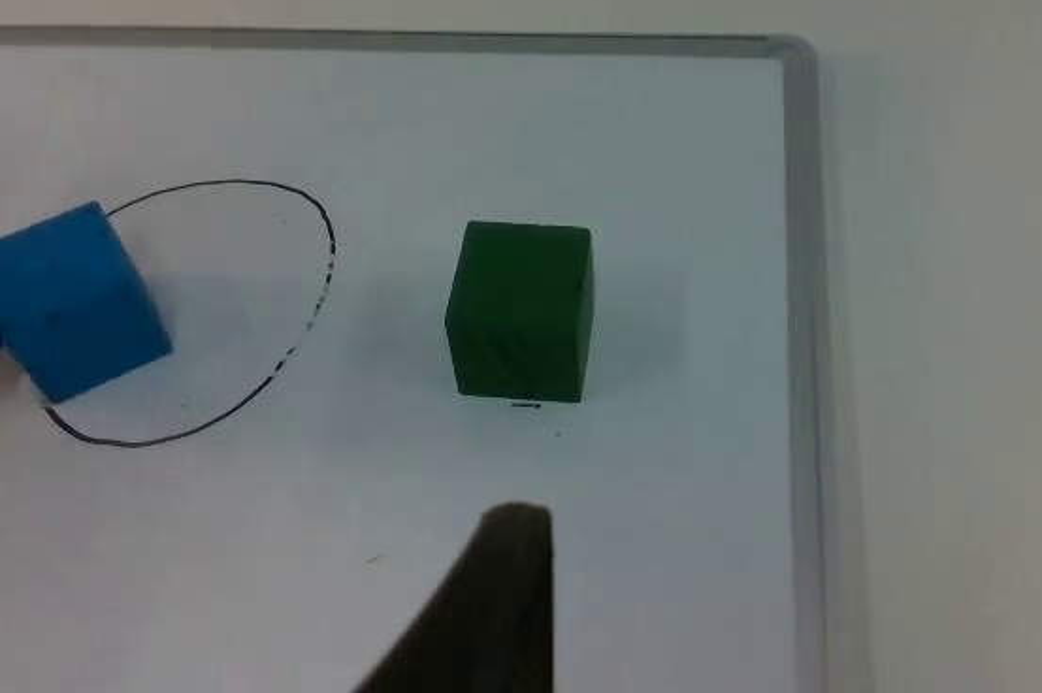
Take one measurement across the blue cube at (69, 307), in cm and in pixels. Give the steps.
Physical size ≈ 6.6 cm
Opposite edges: (33, 227), (103, 381)
Size in pixels = √((103 − 33)² + (381 − 227)²) = 169 px
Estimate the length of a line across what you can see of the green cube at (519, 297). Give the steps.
Physical size ≈ 7.0 cm
Opposite edges: (513, 400), (525, 222)
Size in pixels = √((525 − 513)² + (400 − 222)²) = 178 px
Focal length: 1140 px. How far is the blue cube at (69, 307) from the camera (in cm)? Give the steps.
Distance = focal length × physical size ÷ size in pixels = 1140 × 6.6 ÷ 169 = 44.5 cm
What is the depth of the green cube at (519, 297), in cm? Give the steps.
Distance = focal length × physical size ÷ size in pixels = 1140 × 7.0 ÷ 178 = 44.8 cm
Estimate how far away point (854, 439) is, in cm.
43.2
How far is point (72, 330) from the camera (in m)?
0.436
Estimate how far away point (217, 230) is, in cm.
51.7
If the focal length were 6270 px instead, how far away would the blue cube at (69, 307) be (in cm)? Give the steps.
Distance = focal length × physical size ÷ size in pixels = 6270 × 6.6 ÷ 169 = 244.9 cm
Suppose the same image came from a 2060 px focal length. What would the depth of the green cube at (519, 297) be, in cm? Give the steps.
Distance = focal length × physical size ÷ size in pixels = 2060 × 7.0 ÷ 178 = 81.0 cm
